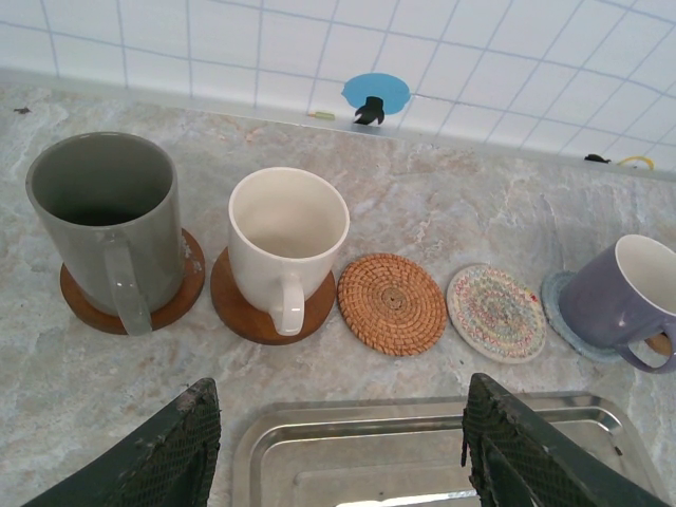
Q1. Scanning the image column by column from right to left, which do you reach first, the white mug at (x=287, y=232) or the grey mug at (x=106, y=211)?
A1. the white mug

Q2. From which side of the photo should a sideways-moving cover start so that the grey mug at (x=106, y=211) stays visible longer than the purple mug at (x=628, y=301), right or left?
A2. right

Q3. To push the white mug at (x=287, y=232) toward the purple mug at (x=628, y=301), should I put my hand on the left or right side of the white mug at (x=287, y=232), as seen from the camera?
A3. left

Q4. If you convert top-origin pixel y to y-up coordinates using y' = height - y, which has the larger y', the grey mug at (x=106, y=211) or the purple mug at (x=628, y=301)?
A4. the grey mug

Q5. In a coordinate system for this image where y increases upward, would the purple mug at (x=628, y=301) get a lower y value than the grey mug at (x=106, y=211)?
A5. yes

